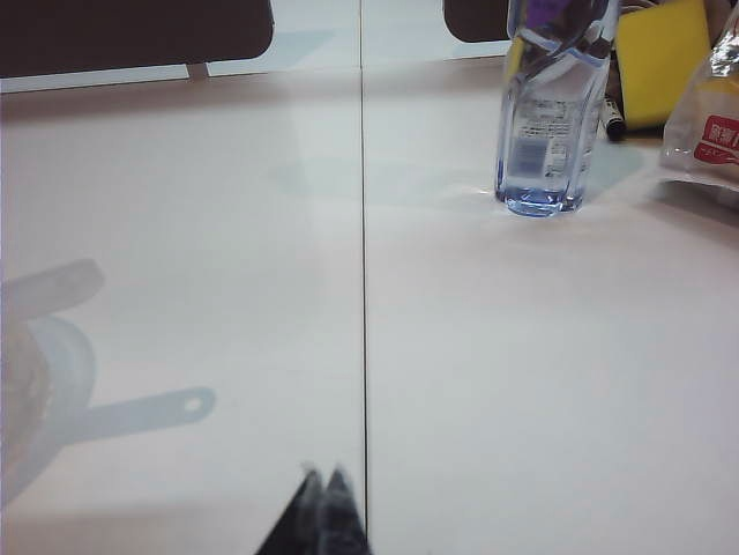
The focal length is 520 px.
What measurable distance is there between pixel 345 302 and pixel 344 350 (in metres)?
0.04

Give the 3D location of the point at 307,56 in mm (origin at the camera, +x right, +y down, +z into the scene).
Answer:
(-91, -291, 698)

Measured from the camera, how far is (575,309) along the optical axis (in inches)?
11.38

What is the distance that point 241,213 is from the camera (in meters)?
0.39

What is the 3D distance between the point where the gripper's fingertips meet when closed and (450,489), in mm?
131

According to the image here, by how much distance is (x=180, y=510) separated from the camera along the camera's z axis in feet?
0.69

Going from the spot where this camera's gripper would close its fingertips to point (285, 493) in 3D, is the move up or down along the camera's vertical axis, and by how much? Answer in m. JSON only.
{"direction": "down", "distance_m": 0.051}

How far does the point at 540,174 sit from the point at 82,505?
0.31 m

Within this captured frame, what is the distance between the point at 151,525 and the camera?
0.681 feet

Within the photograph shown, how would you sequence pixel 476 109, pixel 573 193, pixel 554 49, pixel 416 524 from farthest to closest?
pixel 476 109 > pixel 573 193 > pixel 554 49 > pixel 416 524

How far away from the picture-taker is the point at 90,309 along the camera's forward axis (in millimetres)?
316

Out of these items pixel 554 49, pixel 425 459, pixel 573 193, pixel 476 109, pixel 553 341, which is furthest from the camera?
pixel 476 109

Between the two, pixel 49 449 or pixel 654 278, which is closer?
pixel 49 449

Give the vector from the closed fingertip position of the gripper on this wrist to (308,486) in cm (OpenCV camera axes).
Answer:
(-1.9, 4.9, 12.1)

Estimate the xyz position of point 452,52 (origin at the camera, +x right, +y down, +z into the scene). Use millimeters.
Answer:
(97, -284, 671)

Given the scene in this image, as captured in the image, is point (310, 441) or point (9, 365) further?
point (9, 365)

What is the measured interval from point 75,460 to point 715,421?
0.28 m

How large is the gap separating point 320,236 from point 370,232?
0.113 ft

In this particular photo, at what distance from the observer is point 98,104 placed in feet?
1.97

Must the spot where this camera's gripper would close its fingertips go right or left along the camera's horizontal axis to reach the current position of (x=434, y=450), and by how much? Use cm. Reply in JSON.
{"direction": "right", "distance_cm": 3.4}

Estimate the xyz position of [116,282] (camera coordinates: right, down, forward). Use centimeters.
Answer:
(-16.5, 0.4, 33.5)

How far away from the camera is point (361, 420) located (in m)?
0.24

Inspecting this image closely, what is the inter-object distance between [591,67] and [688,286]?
136mm

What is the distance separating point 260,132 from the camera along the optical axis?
508 millimetres

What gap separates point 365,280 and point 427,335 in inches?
2.38

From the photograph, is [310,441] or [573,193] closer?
[310,441]

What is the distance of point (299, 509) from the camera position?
0.275 feet
